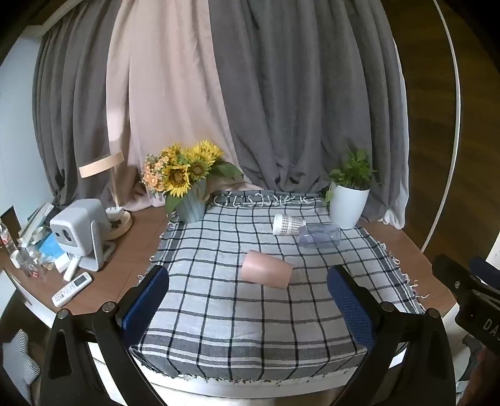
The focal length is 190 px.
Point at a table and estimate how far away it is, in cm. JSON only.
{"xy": [131, 250], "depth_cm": 52.3}
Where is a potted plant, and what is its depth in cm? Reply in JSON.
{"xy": [348, 203], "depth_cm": 55.6}
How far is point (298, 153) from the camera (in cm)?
65.3
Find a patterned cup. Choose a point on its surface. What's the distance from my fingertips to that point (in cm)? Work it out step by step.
Where the fingertips would meet: pixel (247, 261), depth ≈ 13.1 cm
Patterned cup: pixel (287, 224), depth ≈ 55.2 cm
Forward = object depth - fingertip depth = 55.2 - 13.1 = 42.1 cm
Right of the fingertips ≈ 11.8 cm
Down from the fingertips ≈ 0.2 cm
Total distance = sqrt(forward^2 + right^2 + down^2) = sqrt(42.1^2 + 11.8^2 + 0.2^2) = 43.7 cm
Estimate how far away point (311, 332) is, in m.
0.30
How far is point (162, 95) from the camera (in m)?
0.54
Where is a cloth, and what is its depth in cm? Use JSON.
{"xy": [250, 312], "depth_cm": 35.4}
